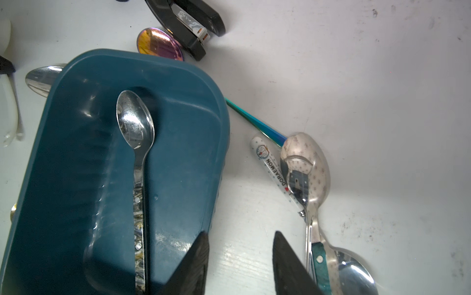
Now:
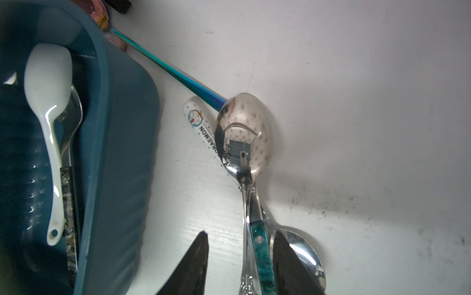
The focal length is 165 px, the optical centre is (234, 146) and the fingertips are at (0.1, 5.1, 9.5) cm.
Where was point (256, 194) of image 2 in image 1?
[315, 219]
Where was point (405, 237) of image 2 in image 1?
[440, 258]
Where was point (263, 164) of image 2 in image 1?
[321, 194]
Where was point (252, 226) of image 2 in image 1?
[313, 247]
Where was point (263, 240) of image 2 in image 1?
[323, 259]
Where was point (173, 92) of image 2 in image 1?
[238, 127]
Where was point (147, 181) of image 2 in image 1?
[215, 203]
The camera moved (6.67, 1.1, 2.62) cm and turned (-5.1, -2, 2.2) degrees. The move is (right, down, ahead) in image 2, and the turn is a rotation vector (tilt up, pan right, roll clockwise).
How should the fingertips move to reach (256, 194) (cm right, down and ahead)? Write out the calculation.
Match in image 1: (315, 219)
Lens distortion: small
Corrected for the turn = (315, 219) rotated by (5.1, 2, -2.2) degrees = (322, 200)
Parallax in x = 322 - 256 = 66 px
Pixels from centre = 322 - 234 = 88 px
Depth = (focal length * move right - pixels from centre * move ahead) / parallax = (165 * 6.67 - 88 * 2.62) / 66 = (1100.55 - 230.56) / 66 = 869.99 / 66 = 13.2 cm
Right of the camera ≈ 1.7 cm
Down from the camera ≈ 3.6 cm
Offset = (right, down, depth) - fingertips = (1.7, 3.6, 13.2) - (0.1, 5.1, 9.5) = (1.6, -1.5, 3.7) cm
Would the fingertips close on that exact spot? no
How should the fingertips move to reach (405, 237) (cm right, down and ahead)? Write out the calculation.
Match in image 1: (440, 258)
Lens distortion: small
Corrected for the turn = (440, 258) rotated by (5.1, 2, -2.2) degrees = (448, 234)
Parallax in x = 448 - 405 = 43 px
Pixels from centre = 448 - 234 = 214 px
Depth = (focal length * move right - pixels from centre * move ahead) / parallax = (165 * 6.67 - 214 * 2.62) / 43 = (1100.55 - 560.68) / 43 = 539.87 / 43 = 12.6 cm
Right of the camera ≈ 13.1 cm
Down from the camera ≈ 6.5 cm
Offset = (right, down, depth) - fingertips = (13.1, 6.5, 12.6) - (0.1, 5.1, 9.5) = (13.0, 1.4, 3.1) cm
Would the fingertips close on that exact spot? no
